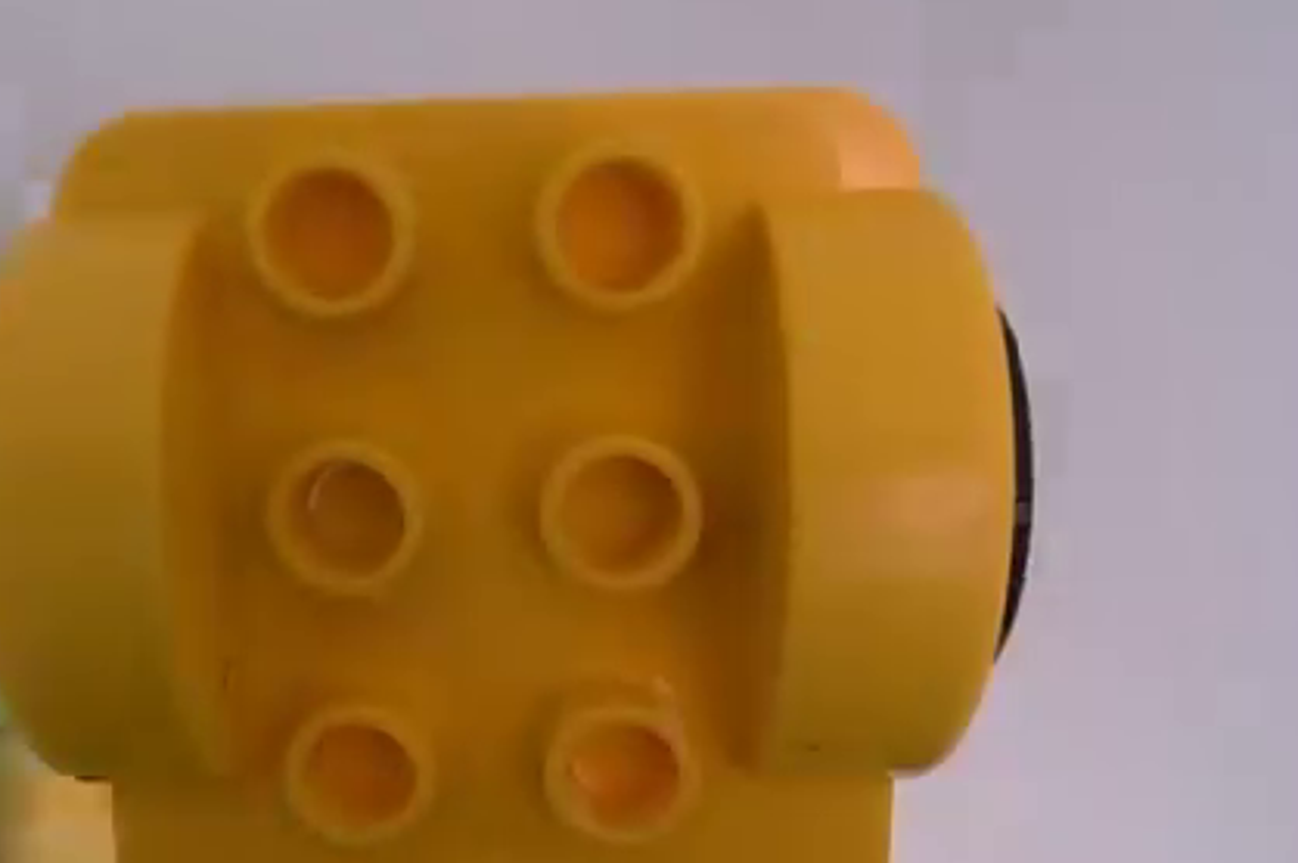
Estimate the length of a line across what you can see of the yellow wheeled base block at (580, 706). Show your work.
Real size ≈ 5.7 cm
Opposite edges: (7, 706), (976, 706)
Size in pixels = 976 - 7 = 969 px
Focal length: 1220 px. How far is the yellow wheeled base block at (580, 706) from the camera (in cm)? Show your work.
Distance = focal length · real size / size in pixels = 1220 · 5.7 / 969 = 7.2 cm
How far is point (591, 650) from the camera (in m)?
0.076
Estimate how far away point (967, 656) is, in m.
0.068
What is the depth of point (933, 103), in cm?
27.2
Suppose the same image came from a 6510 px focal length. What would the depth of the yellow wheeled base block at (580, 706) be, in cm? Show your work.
Distance = focal length · real size / size in pixels = 6510 · 5.7 / 969 = 38.3 cm
